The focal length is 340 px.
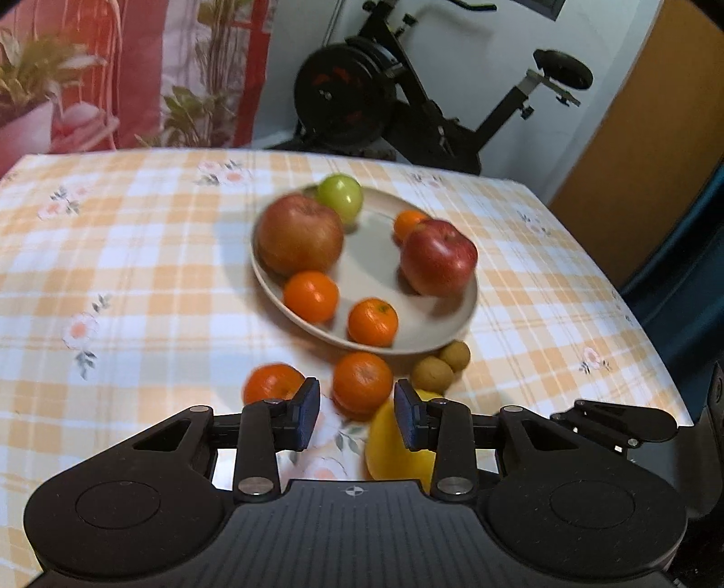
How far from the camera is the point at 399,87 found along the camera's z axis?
3.609 feet

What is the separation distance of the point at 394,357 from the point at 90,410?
214 mm

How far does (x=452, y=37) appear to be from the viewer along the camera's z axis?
1019 millimetres

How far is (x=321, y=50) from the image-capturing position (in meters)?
1.06

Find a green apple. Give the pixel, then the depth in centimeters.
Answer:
[342, 195], 28.9 centimeters

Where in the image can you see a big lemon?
(398, 448)

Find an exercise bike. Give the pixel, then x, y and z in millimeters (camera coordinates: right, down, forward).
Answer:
(407, 100), at (195, -749, 1057)

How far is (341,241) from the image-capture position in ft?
0.80

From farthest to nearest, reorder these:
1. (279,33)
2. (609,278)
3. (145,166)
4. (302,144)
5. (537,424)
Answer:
1. (302,144)
2. (279,33)
3. (609,278)
4. (145,166)
5. (537,424)

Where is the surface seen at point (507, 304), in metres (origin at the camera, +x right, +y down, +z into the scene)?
(0.156, -0.002, 0.321)

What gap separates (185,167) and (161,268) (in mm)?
165

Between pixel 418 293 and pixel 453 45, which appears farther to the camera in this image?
pixel 453 45

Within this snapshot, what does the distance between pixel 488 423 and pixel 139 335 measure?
0.710ft

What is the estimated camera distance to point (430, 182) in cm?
45.1

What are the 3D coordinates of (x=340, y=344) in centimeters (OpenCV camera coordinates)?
(-0.8, 2.4, 21.1)

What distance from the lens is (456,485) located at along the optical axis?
6.1cm

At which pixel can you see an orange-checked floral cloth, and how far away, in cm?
[136,272], 22.7 cm

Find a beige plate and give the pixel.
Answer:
[376, 258]

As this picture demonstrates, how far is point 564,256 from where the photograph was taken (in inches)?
16.99

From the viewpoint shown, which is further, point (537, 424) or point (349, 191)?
point (349, 191)

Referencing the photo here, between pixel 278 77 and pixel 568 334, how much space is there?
145.1 centimetres

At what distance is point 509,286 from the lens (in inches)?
13.43
